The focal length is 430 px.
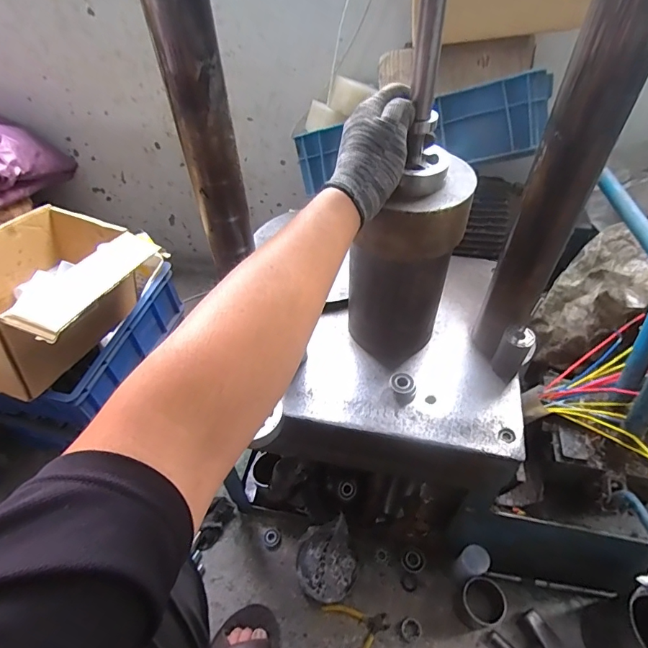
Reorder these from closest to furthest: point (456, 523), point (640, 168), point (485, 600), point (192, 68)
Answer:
1. point (192, 68)
2. point (456, 523)
3. point (485, 600)
4. point (640, 168)

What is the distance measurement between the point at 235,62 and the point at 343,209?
0.833 m

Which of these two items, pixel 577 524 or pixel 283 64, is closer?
pixel 577 524

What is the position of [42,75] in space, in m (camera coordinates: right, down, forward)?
(-0.720, -0.637, 1.093)

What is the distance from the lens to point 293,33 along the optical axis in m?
0.914

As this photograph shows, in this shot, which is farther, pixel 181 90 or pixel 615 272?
pixel 615 272

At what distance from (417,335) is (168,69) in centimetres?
43.9

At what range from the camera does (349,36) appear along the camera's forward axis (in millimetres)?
878

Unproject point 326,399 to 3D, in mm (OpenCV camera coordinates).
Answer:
(4, 106, 593)

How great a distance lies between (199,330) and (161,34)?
1.056ft

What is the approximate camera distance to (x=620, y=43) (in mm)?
344

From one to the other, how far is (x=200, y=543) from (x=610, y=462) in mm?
747

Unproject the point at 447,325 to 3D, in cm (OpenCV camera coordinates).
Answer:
(19.4, 0.3, 67.2)

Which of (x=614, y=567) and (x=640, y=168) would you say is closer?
(x=614, y=567)

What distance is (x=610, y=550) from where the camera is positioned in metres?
0.768

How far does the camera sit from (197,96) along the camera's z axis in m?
0.451

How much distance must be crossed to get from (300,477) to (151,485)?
2.117 feet

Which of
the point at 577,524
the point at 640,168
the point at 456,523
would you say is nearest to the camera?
the point at 577,524

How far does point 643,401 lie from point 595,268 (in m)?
0.280

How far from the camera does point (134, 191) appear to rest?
4.284 feet

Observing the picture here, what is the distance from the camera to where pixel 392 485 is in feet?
2.871

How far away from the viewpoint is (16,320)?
647 mm

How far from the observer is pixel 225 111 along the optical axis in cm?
47.7
